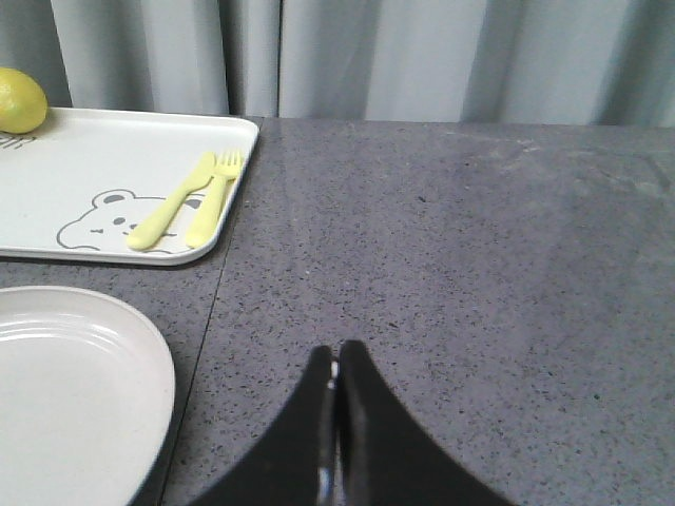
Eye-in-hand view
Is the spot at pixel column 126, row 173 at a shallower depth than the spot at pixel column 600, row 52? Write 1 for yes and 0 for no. 1
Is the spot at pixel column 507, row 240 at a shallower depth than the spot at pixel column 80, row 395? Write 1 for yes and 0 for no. 0
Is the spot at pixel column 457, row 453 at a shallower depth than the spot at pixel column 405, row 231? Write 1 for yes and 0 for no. 1
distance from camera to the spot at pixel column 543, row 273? Approximately 0.410 meters.
